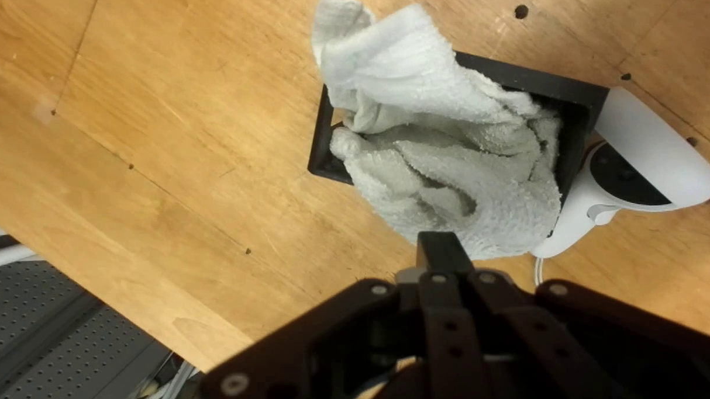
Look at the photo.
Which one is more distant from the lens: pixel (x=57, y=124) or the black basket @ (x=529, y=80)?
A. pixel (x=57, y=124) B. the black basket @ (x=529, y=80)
A

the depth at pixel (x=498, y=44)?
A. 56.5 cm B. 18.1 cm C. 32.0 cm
C

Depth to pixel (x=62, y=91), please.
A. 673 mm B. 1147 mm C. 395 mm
C

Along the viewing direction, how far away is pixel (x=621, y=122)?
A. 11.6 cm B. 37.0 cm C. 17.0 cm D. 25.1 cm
D

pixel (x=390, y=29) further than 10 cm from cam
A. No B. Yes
B

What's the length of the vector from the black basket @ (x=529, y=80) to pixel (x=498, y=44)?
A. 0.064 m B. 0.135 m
B

